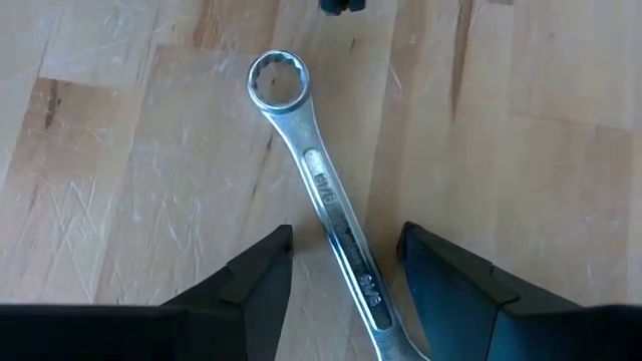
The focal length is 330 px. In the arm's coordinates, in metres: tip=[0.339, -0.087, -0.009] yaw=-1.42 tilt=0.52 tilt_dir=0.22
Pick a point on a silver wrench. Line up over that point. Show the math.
Silver wrench: pixel (323, 191)
Spot straight below the gripper: (353, 239)
Offset right in the image ≈ -0.010 m
Offset up in the image ≈ 0.016 m
Image right, in the arm's axes = (cos(yaw), sin(yaw)) = (cos(-1.42), sin(-1.42)) = (0.150, -0.989)
Image up, in the arm's axes = (-sin(yaw), cos(yaw)) = (0.989, 0.150)
Move = offset right × image right + offset up × image up = -0.010 × (0.150, -0.989) + 0.016 × (0.989, 0.150) = (0.014, 0.012) m
New position = tip + move = (0.339, -0.087) + (0.014, 0.012) = (0.353, -0.075) m
Length of the move = √(0.014² + 0.012²) = 0.018 m
Lined up already (within 0.02 m)? 0.018 < 0.02, so yes
